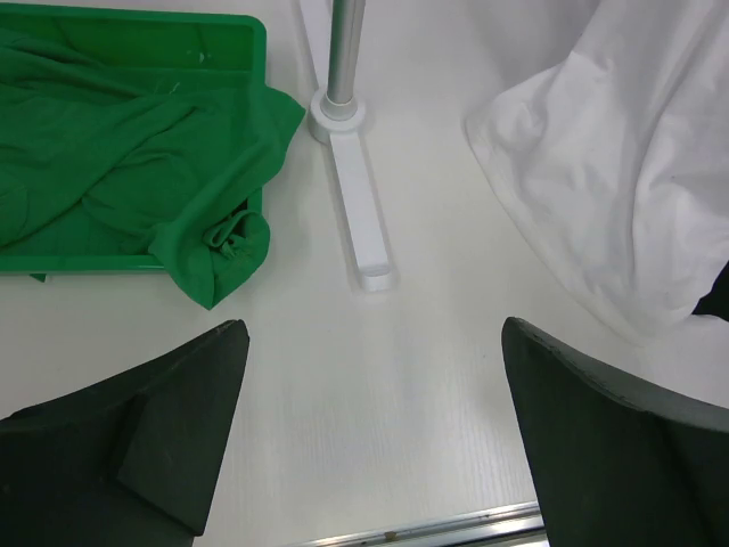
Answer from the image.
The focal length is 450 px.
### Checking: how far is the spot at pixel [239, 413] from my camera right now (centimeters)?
The spot at pixel [239, 413] appears at a camera distance of 37.1 cm.

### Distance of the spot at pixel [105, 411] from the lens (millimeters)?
The spot at pixel [105, 411] sits 74 mm from the camera.

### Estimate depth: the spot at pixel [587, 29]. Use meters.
The spot at pixel [587, 29] is at a depth of 0.396 m.

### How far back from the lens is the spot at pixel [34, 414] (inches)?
The spot at pixel [34, 414] is at a depth of 2.9 in.

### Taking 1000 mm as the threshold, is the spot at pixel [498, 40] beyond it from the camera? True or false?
false

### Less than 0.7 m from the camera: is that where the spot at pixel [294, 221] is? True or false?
true

